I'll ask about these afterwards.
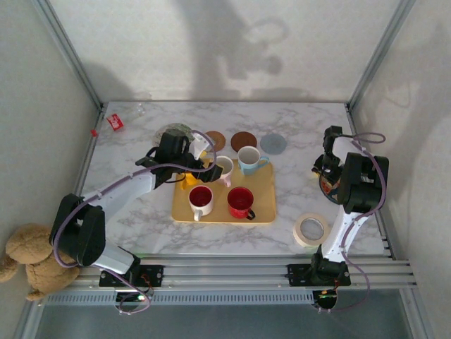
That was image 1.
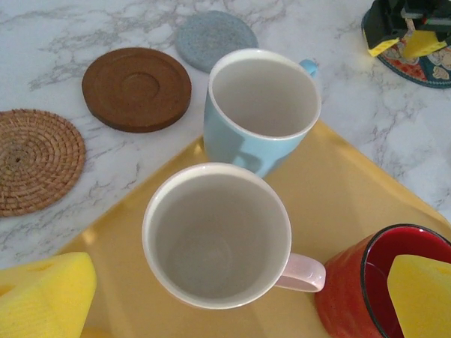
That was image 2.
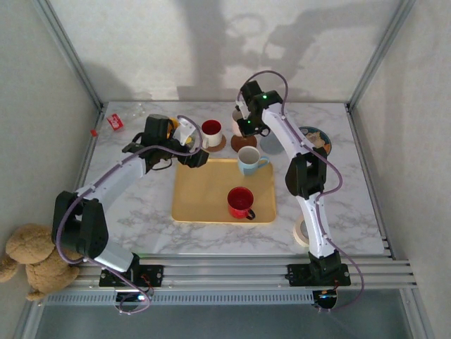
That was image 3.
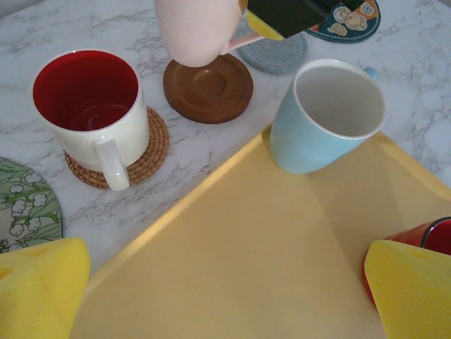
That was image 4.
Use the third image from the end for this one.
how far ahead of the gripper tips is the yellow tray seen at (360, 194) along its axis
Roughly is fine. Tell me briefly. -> 0.19 metres from the fingertips.
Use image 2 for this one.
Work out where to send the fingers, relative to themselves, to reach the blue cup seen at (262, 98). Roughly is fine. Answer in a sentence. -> The move is 0.02 metres to the right, 0.01 metres up and 0.19 metres forward.
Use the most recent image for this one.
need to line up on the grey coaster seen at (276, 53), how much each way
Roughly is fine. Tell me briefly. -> Just 0.06 metres to the right and 0.02 metres up.
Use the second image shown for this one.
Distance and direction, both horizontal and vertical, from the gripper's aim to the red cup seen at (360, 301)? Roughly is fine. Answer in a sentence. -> Move 0.07 metres to the right and 0.08 metres down to align with the red cup seen at (360, 301).
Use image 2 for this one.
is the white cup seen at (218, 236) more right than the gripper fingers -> No
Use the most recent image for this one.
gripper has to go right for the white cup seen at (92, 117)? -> No
